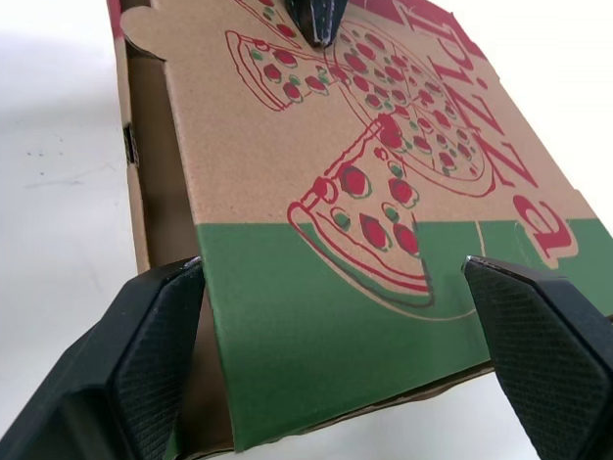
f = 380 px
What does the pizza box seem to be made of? Cardboard
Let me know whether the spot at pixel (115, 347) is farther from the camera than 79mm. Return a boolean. false
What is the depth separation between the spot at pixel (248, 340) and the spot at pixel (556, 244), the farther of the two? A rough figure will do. about 81mm
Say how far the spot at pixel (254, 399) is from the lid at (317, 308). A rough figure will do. about 25mm
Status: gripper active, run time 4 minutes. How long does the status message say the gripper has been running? The status message gives a run time of 4 minutes.
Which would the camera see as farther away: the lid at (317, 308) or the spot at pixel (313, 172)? the spot at pixel (313, 172)
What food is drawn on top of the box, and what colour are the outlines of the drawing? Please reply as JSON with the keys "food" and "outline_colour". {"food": "pizza", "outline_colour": "red"}
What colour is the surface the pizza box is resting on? White
